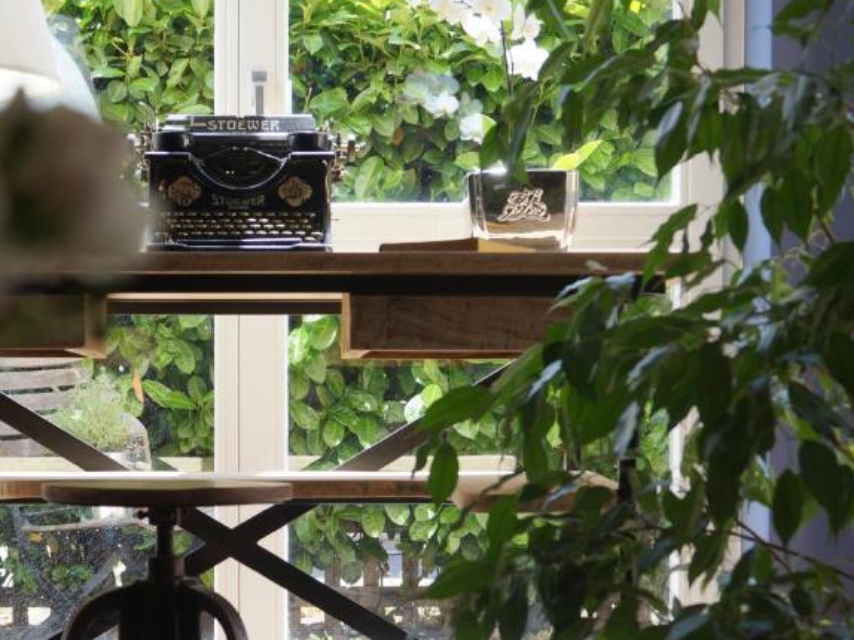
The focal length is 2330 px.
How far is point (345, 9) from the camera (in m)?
4.353
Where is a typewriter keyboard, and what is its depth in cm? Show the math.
Pixel: (238, 228)
Endpoints: (156, 228), (325, 231)
Size in pixels = √((325 - 156)² + (231 - 228)²) = 169 px
Real size ≈ 26.0 cm
Depth = focal length · real size / size in pixels = 2330 · 26.0 / 169 = 358.5 cm
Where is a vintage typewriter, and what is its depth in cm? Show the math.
Pixel: (240, 182)
Endpoints: (149, 182), (335, 180)
Size in pixels = √((335 - 149)² + (182 - 180)²) = 186 px
Real size ≈ 29.0 cm
Depth = focal length · real size / size in pixels = 2330 · 29.0 / 186 = 363.3 cm
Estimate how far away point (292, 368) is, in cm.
434.1
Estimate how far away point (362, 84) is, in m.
4.400
